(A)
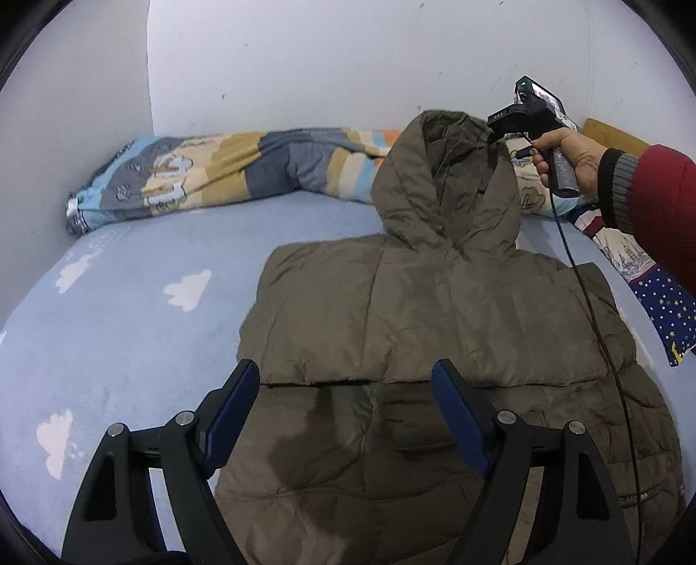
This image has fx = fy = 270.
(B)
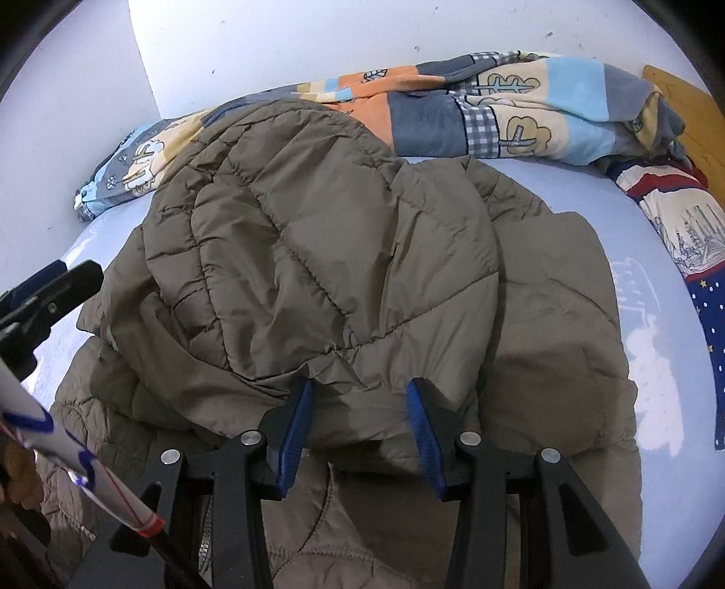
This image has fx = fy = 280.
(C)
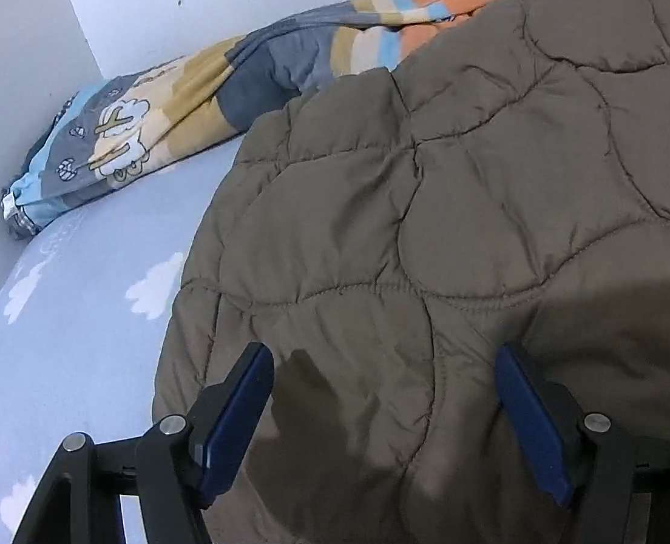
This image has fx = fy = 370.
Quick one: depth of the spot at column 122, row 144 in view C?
53.1 centimetres, roughly.

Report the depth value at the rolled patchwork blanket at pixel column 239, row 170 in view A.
49.8 centimetres from the camera.

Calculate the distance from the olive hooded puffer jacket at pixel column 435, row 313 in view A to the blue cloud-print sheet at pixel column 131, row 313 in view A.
Somewhere around 38.0 centimetres.

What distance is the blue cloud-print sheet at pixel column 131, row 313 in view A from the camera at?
Roughly 28.4 centimetres.

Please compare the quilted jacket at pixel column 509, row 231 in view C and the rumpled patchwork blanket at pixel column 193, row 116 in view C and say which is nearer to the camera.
Pretty sure it's the quilted jacket.

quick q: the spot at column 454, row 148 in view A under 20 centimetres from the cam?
No.

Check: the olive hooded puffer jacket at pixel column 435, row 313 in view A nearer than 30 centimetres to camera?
Yes.

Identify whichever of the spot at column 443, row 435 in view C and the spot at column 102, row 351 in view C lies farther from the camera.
The spot at column 102, row 351 in view C lies farther out.

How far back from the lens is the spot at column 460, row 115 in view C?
About 15.8 centimetres from the camera.

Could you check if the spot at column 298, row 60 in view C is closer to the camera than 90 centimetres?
Yes.

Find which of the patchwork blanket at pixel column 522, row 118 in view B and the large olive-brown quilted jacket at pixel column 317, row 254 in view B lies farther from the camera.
That's the patchwork blanket.

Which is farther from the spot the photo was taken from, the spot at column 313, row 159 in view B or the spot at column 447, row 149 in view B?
Looks like the spot at column 447, row 149 in view B.

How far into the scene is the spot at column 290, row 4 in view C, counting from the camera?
That's 75.6 centimetres.

